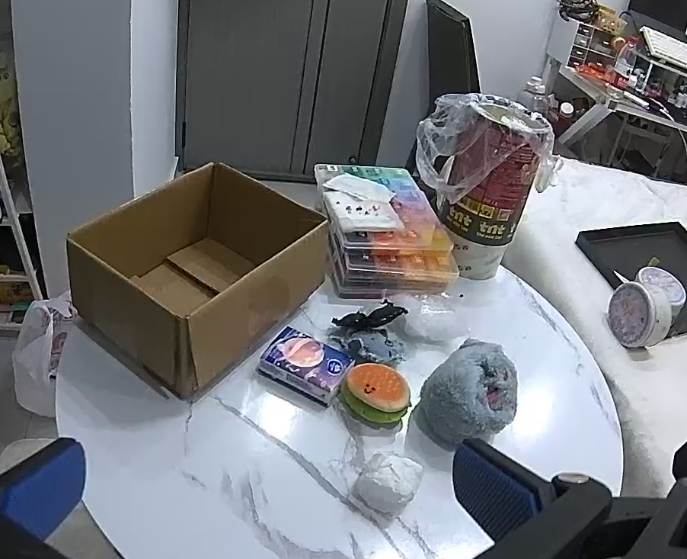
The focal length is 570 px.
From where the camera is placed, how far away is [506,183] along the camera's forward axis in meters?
0.604

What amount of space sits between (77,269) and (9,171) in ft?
2.755

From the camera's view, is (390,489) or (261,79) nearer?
(390,489)

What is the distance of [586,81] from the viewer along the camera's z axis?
5.884 feet

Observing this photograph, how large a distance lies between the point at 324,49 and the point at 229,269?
1565mm

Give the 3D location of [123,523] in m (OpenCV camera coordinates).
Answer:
(-0.155, 0.176, 0.358)

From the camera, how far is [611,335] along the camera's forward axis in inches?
42.09

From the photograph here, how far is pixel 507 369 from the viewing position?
1.561 feet

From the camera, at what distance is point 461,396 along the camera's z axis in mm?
446

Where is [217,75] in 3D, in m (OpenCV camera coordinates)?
(-0.444, -0.750, 1.944)

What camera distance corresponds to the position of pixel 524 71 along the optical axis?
2.053 meters

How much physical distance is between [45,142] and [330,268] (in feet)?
2.569

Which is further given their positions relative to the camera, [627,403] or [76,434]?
[627,403]

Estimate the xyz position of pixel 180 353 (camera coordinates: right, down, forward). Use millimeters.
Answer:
(-125, 57, 421)

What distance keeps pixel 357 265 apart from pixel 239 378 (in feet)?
0.589

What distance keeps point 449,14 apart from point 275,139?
2.777ft

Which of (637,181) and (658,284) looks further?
(637,181)

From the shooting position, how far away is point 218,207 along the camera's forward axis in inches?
24.06

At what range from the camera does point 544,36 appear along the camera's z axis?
1.964m

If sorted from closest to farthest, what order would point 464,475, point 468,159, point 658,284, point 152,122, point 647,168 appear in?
point 464,475, point 468,159, point 658,284, point 152,122, point 647,168

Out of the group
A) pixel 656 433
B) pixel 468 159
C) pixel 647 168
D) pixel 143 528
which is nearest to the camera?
pixel 143 528

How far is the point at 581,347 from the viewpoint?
2.033 feet

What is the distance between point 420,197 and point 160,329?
396mm
